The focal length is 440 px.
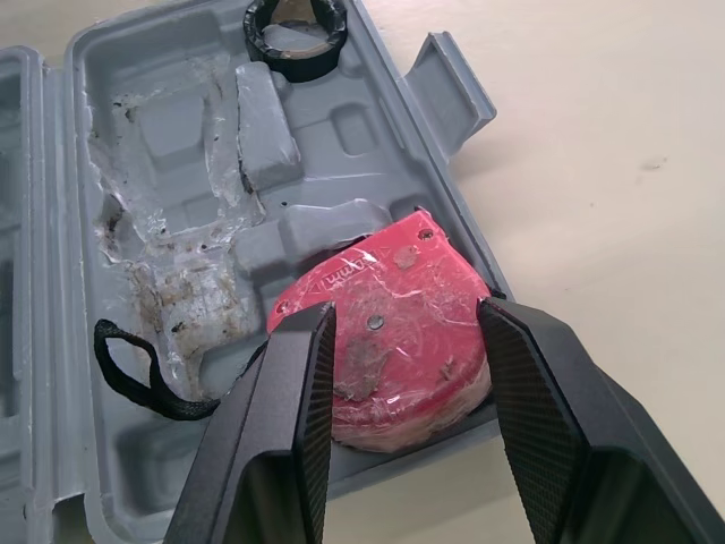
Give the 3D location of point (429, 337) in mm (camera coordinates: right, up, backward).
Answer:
(17, -18, -118)

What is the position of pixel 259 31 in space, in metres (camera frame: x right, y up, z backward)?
(-0.045, 0.102, -0.189)

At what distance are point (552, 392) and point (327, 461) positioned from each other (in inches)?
1.54

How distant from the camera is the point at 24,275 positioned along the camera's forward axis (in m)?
0.14

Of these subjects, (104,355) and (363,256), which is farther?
(363,256)

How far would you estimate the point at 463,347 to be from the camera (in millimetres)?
113

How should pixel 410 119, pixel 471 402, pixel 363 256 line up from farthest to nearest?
pixel 410 119 > pixel 363 256 > pixel 471 402

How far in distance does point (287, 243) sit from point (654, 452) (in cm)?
11.4

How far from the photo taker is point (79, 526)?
0.12 meters

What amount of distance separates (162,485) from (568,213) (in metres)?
0.16

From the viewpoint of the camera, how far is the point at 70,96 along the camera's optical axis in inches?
6.92

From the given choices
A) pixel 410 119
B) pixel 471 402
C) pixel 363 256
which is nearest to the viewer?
pixel 471 402

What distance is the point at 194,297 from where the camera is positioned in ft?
0.48

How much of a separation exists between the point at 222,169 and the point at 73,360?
83mm

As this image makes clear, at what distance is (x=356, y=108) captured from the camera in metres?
0.17

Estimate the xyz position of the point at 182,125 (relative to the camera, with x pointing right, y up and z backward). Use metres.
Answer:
(-0.074, 0.059, -0.180)

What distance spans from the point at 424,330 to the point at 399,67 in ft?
0.43

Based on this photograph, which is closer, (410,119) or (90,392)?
(90,392)

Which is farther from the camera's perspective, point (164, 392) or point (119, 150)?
point (119, 150)

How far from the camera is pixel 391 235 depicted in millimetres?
137

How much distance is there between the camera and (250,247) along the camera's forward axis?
148 mm

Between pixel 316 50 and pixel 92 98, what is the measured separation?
0.309 ft

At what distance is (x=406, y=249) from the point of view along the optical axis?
0.13m
